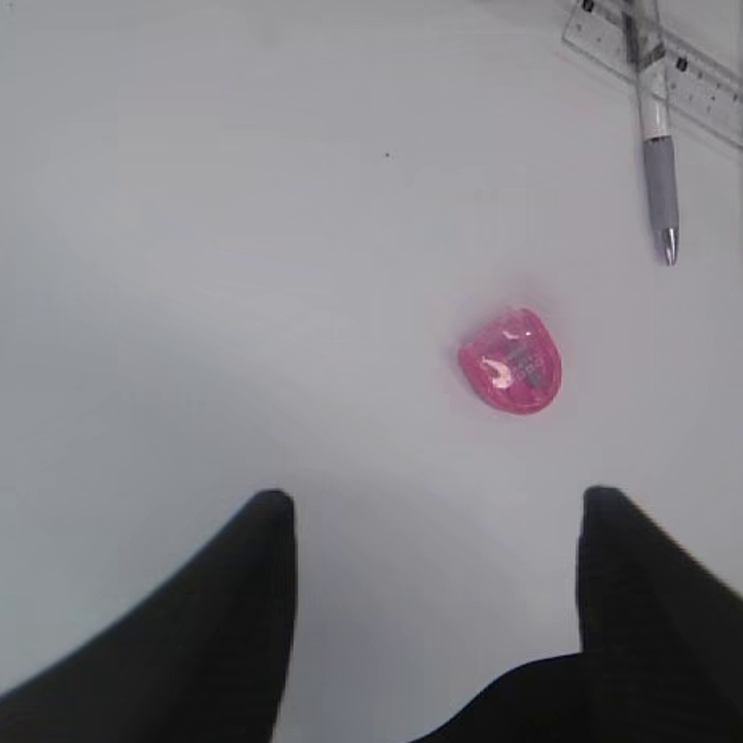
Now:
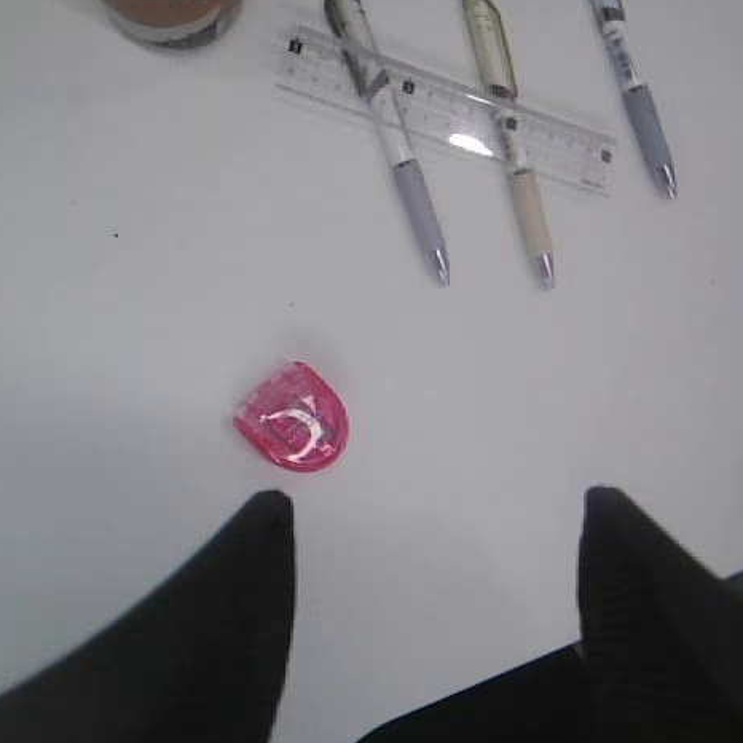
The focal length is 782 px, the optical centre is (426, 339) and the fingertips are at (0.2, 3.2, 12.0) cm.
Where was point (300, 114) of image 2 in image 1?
[576, 70]
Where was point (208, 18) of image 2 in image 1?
out of view
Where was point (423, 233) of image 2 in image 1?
[660, 209]
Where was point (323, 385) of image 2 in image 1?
[544, 335]
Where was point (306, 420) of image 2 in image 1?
[524, 365]
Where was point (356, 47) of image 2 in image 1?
[641, 15]
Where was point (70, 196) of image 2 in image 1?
[359, 113]
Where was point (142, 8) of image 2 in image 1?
out of view
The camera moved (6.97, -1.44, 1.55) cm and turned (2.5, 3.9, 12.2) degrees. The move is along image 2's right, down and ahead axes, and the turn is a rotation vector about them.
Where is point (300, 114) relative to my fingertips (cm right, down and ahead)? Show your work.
Match in image 1: (576, 70)
Lens distortion: small
Without the rotation = (576, 70) rotated by (-2.5, -3.9, -12.2) degrees = (465, 90)
Disparity in x = 465 - 300 = 165 px
Pixels from centre = 465 - 426 = 39 px
Depth = (focal length × move right - pixels from centre × move ahead) / disparity = (782 × 6.97 - 39 × 1.55) / 165 = (5450.54 - 60.45) / 165 = 5390.09 / 165 = 32.7 cm
Right of the camera = (x - centre x) × depth / focal length = (300 - 426) × 32.7 / 782 = -5.3 cm
Down from the camera = (y - centre y) × depth / focal length = (114 - 339) × 32.7 / 782 = -9.4 cm
From the fingertips = (right, down, depth) - fingertips = (-5.3, -9.4, 32.7) - (0.2, 3.2, 12.0) = (-5.5, -12.6, 20.7) cm
If I closed now, would that point be between the fingertips? no
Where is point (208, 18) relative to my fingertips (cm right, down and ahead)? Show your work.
Match in image 1: out of view, so can't triangulate
Depth by eye ≈ 29.5 cm
Right of the camera ≈ -8.1 cm
Down from the camera ≈ -12.0 cm
From the fingertips = (right, down, depth) - fingertips = (-8.1, -12.0, 29.5) - (0.2, 3.2, 12.0) = (-8.3, -15.2, 17.5) cm
If I closed now, would that point be between the fingertips? no
